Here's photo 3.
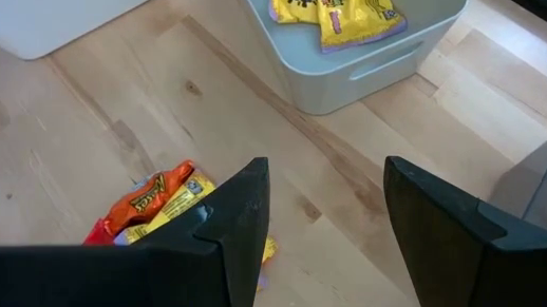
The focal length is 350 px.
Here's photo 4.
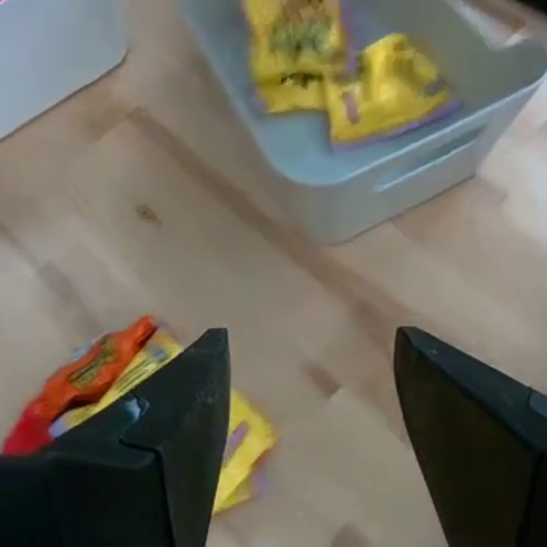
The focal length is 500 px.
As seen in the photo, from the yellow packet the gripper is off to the left.
